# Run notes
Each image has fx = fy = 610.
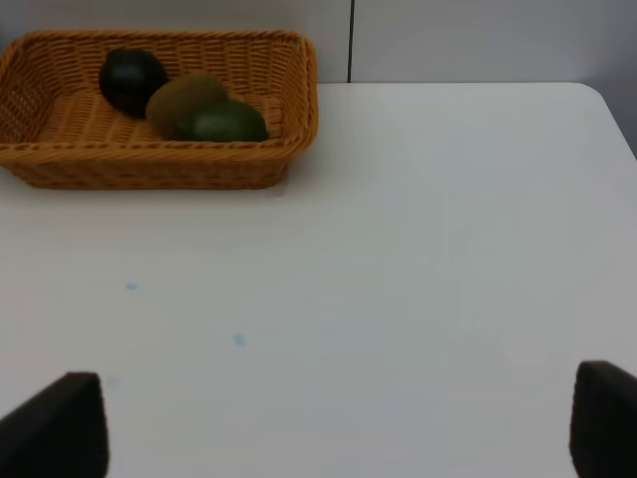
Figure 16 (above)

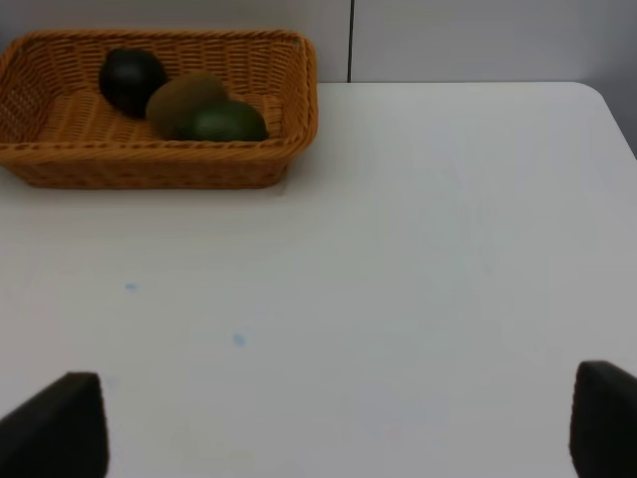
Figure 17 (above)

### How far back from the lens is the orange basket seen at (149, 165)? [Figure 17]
20 inches

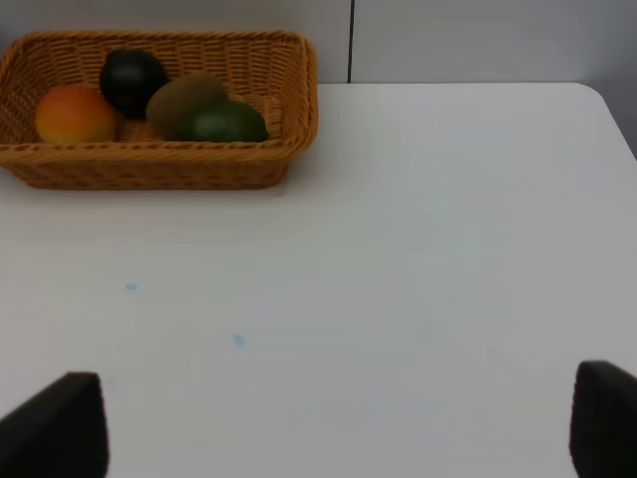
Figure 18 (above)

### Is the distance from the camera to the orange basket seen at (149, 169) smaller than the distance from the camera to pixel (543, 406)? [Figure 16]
No

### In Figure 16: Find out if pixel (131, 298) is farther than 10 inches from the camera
Yes

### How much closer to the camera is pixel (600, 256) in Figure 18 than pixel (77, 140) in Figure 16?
3 inches

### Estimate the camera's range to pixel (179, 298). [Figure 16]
19 inches

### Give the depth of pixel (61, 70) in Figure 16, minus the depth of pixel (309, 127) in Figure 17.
4 inches

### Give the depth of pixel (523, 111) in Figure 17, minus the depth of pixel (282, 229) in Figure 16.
5 inches

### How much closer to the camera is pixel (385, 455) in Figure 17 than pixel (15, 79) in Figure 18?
8 inches

